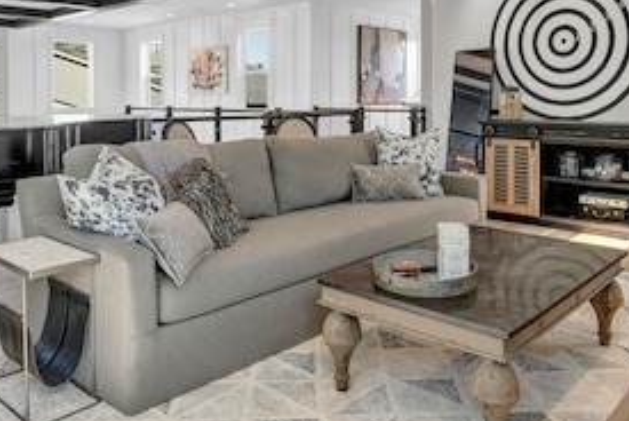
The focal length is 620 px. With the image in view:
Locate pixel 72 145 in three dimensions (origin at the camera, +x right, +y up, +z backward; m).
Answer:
(-1.49, 0.43, -3.87)

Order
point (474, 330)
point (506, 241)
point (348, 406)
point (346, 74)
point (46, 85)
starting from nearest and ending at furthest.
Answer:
point (474, 330) < point (348, 406) < point (506, 241) < point (346, 74) < point (46, 85)

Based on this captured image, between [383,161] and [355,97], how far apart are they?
16.1 feet

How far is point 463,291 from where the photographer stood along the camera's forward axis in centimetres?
242

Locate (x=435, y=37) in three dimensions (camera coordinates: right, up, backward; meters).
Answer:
(1.29, 1.84, -6.29)

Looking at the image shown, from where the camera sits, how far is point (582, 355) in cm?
292

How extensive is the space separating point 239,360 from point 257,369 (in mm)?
91

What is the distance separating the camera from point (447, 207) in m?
3.95

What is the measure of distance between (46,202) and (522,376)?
224 centimetres

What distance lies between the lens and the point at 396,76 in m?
9.61

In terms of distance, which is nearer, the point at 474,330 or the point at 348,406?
the point at 474,330

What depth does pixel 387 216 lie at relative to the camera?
360cm

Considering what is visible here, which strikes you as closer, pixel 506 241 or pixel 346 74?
pixel 506 241

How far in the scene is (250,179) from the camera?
3.59 meters

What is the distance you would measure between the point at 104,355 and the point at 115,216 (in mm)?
535

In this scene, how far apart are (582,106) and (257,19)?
512 centimetres

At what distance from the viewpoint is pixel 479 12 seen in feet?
19.5

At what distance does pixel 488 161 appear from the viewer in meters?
5.72

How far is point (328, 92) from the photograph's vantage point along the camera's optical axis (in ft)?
27.9

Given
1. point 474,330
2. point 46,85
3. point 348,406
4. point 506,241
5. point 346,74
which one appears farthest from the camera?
point 46,85

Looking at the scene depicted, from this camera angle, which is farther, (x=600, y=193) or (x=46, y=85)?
(x=46, y=85)

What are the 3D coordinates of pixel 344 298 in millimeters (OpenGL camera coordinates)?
(123, -323, -2530)

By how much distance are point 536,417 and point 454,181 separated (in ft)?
6.94
